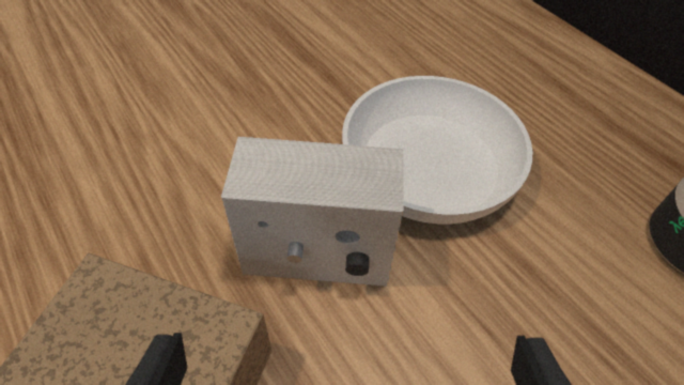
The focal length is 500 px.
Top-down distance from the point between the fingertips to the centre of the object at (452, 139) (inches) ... 7.9
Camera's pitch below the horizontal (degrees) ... 52
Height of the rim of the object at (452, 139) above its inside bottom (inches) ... 1.0
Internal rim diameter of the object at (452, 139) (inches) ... 4.9
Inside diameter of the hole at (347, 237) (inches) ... 0.5
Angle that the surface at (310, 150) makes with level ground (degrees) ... 0
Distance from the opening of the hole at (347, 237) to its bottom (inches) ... 0.3
